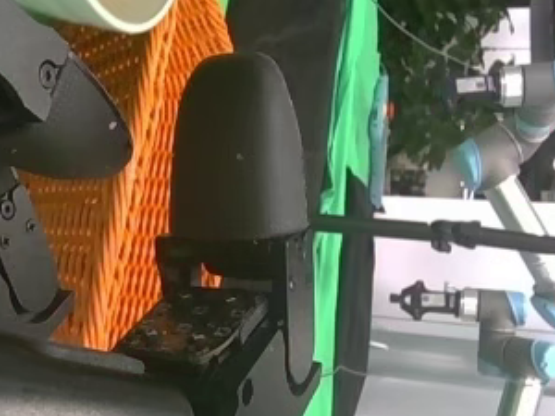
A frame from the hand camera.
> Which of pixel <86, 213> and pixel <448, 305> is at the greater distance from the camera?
Pixel <448, 305>.
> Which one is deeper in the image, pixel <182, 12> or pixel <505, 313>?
Pixel <505, 313>.
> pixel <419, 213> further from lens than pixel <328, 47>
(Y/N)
Y.
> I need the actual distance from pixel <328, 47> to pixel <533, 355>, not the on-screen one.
About 0.73m.
